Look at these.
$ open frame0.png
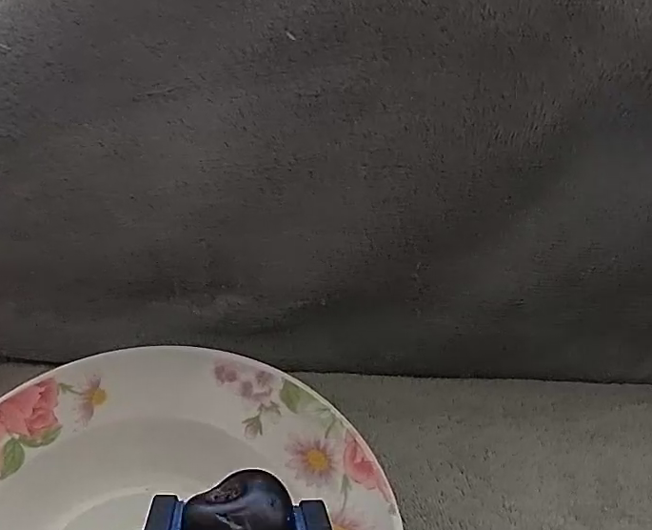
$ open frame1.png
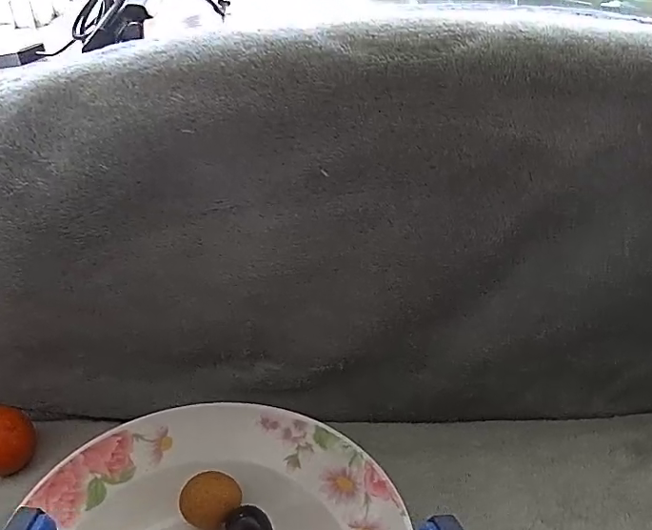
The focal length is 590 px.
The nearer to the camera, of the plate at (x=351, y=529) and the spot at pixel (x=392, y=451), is the plate at (x=351, y=529).
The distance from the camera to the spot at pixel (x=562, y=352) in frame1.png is 26.0 cm.
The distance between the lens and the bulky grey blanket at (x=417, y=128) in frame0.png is 16.8 cm.
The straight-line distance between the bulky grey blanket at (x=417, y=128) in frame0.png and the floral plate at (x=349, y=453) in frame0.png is 9.9 cm.
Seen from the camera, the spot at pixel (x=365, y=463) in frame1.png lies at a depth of 23.3 cm.
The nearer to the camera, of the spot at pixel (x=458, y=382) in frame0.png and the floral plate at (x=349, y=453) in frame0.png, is the floral plate at (x=349, y=453) in frame0.png.
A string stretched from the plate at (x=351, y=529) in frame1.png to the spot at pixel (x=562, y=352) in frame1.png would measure 12.8 cm.
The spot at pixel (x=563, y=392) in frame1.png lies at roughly 27.4 cm from the camera.
